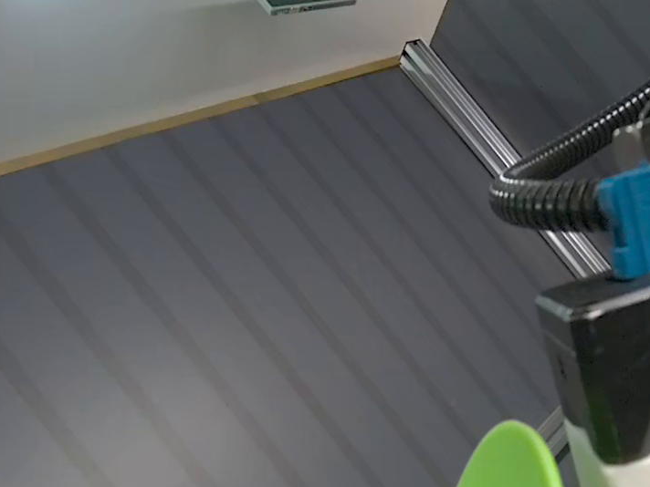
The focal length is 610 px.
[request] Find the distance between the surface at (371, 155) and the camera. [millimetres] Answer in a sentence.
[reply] The camera sees the surface at (371, 155) at a depth of 796 millimetres.
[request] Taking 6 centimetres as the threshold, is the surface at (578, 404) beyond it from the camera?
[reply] Yes
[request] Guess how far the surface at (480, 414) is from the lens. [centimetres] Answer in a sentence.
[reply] The camera is separated from the surface at (480, 414) by 63.1 centimetres.
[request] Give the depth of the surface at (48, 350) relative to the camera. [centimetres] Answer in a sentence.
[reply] From where the picture was taken, the surface at (48, 350) is about 56.2 centimetres away.
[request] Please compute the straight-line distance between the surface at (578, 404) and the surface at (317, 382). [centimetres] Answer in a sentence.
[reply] The vector from the surface at (578, 404) to the surface at (317, 382) has a length of 52.7 centimetres.
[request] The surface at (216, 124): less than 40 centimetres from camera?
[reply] No
